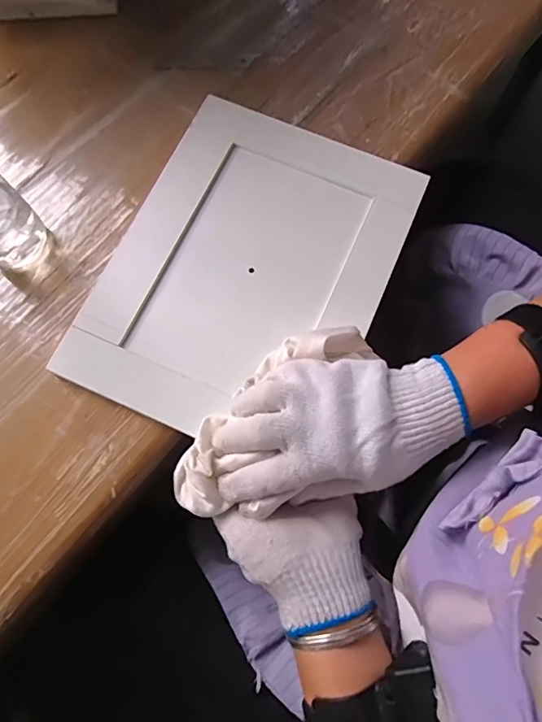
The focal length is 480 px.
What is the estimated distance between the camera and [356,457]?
0.30 m

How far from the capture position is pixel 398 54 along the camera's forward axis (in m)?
0.48

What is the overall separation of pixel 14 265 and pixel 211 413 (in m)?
0.22

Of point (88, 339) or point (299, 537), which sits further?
point (88, 339)

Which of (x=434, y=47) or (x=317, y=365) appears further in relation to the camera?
(x=434, y=47)

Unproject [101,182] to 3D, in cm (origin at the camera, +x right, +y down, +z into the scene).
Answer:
(-15.3, -16.1, 43.0)

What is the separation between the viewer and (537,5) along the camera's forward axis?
50.6cm

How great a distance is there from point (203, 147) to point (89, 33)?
0.20m

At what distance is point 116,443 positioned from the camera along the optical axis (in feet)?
1.19

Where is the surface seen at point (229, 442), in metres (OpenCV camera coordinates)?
(-0.028, 0.055, 0.320)

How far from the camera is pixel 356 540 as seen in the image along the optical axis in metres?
0.33

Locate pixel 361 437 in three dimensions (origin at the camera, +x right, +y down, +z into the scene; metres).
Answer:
(0.056, 0.047, 0.294)

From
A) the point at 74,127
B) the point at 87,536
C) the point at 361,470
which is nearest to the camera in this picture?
the point at 361,470

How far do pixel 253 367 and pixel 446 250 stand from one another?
10.84 inches

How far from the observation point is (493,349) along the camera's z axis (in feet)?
0.99

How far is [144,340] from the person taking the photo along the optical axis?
379 mm

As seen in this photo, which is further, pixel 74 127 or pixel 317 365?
pixel 74 127

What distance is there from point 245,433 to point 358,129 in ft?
1.04

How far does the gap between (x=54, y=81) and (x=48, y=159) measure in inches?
3.80

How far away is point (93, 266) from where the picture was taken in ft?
1.34

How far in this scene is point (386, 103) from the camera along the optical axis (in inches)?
18.14

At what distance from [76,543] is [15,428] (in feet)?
0.33

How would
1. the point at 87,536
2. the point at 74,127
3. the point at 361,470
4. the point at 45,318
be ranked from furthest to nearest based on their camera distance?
the point at 74,127 > the point at 45,318 > the point at 87,536 > the point at 361,470
